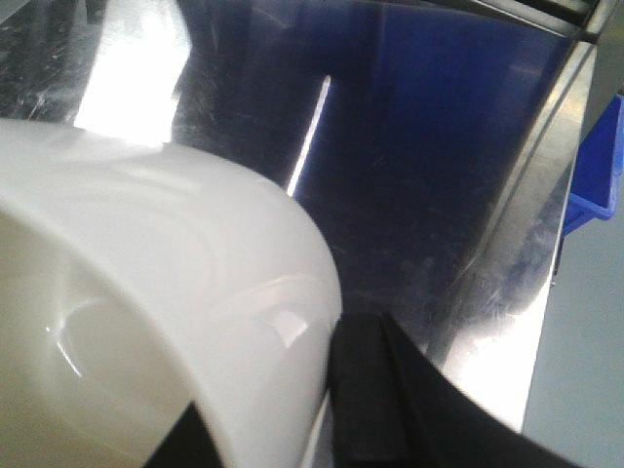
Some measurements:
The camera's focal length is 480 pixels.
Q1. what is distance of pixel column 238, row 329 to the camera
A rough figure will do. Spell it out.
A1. eight centimetres

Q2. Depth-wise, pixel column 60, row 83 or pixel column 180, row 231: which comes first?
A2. pixel column 180, row 231

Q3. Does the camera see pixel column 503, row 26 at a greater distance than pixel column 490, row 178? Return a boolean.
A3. true

